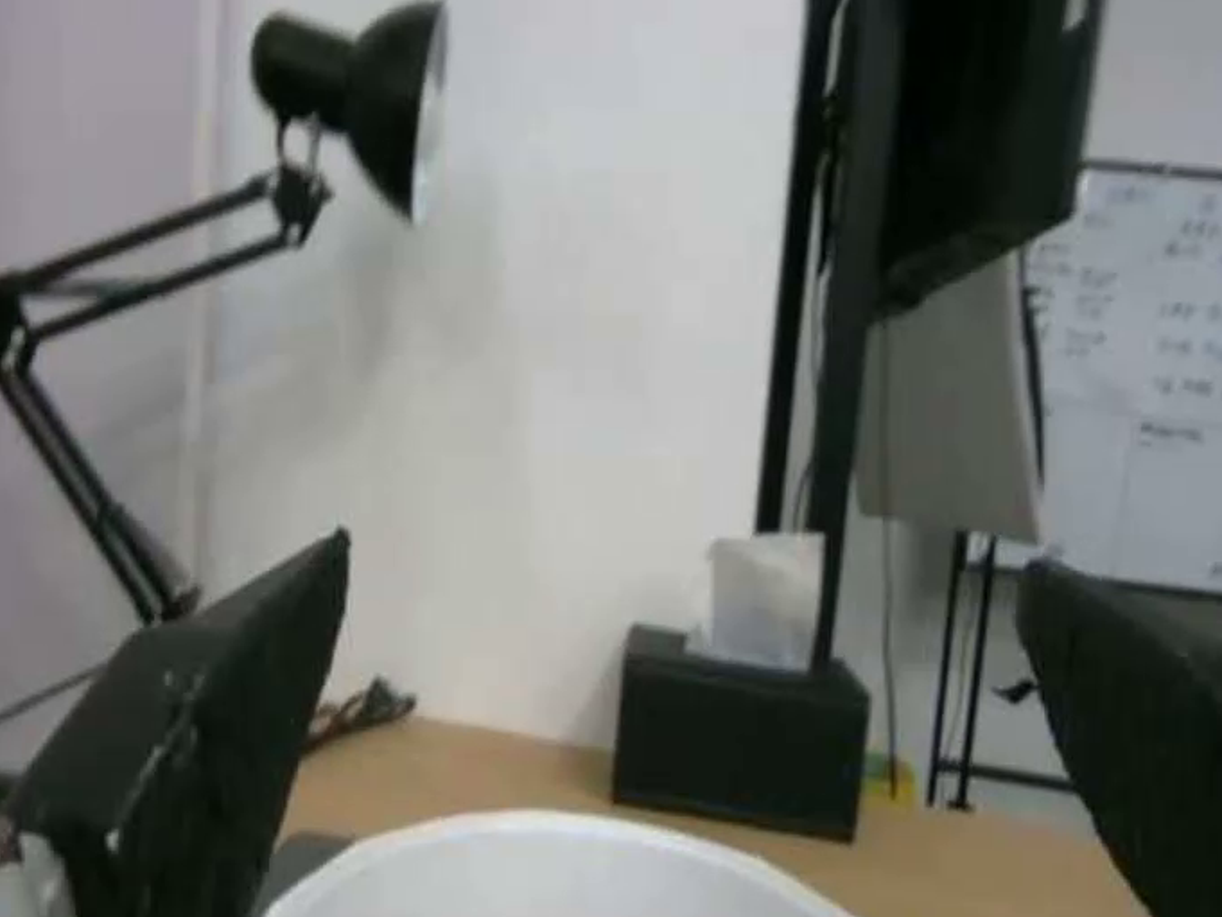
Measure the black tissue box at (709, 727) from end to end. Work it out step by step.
Physical span ~ 19.7 cm
Opposite edges: (619, 712), (863, 753)
Span in the image = sqrt((863 - 619)**2 + (753 - 712)**2) = 247 px
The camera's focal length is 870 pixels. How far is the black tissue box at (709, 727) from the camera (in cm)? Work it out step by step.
Distance from the camera = focal length * physical span / span in the image = 870 * 19.7 / 247 = 69.4 cm
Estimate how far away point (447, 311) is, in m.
0.821
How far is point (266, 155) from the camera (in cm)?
80.7
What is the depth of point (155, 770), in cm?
7.9
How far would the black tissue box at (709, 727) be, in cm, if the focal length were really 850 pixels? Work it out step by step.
Distance from the camera = focal length * physical span / span in the image = 850 * 19.7 / 247 = 67.8 cm
